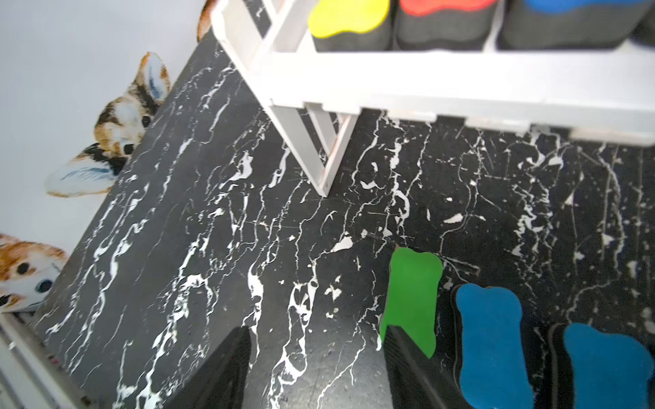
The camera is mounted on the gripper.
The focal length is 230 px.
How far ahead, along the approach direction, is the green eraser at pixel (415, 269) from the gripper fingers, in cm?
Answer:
around 8.1 cm
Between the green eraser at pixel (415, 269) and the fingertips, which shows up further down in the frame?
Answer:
the fingertips
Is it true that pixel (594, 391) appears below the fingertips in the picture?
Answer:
yes
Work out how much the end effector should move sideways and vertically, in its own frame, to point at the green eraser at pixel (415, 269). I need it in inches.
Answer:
right 2.8 in, down 1.3 in
